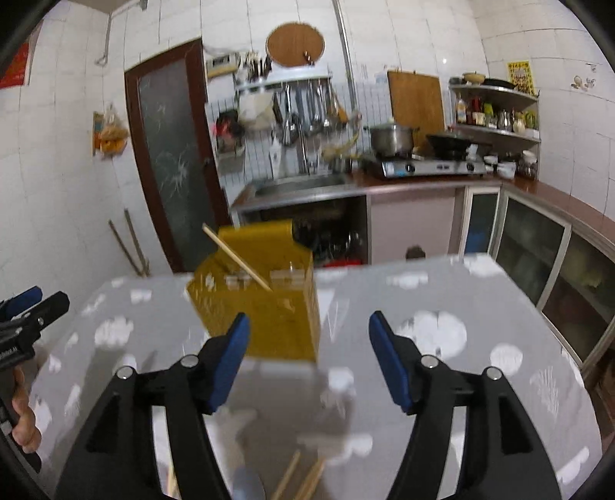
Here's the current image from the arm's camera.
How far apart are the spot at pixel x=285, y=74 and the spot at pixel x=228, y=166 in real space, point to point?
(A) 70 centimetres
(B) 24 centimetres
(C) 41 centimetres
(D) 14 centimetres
A
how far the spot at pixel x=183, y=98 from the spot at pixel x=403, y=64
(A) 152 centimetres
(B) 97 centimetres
A
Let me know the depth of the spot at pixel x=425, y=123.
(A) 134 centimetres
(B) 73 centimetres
A
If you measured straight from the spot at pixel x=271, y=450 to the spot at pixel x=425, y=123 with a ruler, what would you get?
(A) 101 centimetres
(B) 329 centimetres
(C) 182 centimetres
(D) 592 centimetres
C
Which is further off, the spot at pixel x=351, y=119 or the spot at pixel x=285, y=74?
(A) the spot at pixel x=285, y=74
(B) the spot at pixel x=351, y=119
B
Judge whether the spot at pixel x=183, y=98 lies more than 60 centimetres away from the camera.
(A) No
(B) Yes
B
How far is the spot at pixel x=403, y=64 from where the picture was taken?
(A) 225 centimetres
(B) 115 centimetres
B
